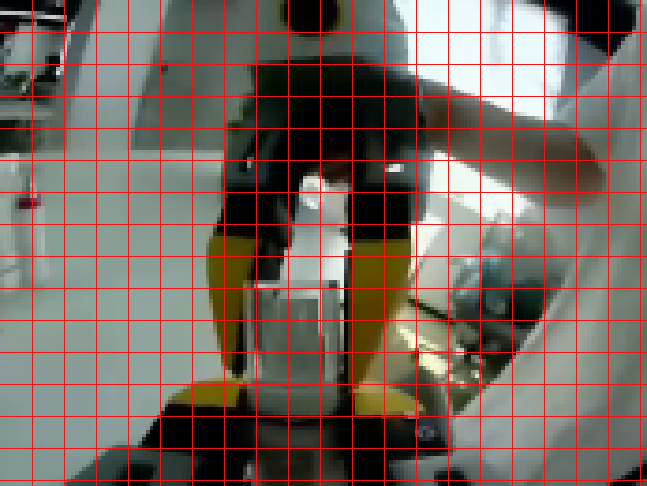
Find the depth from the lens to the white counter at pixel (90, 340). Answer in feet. 0.9 feet.
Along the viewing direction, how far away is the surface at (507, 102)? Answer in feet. 5.9 feet.
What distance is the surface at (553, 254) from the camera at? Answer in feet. 5.4 feet.
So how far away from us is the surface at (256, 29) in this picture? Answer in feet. 0.4 feet.
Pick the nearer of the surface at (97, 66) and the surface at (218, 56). The surface at (97, 66).
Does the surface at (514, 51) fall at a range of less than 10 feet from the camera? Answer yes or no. Yes.
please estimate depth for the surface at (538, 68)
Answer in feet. 5.4 feet.
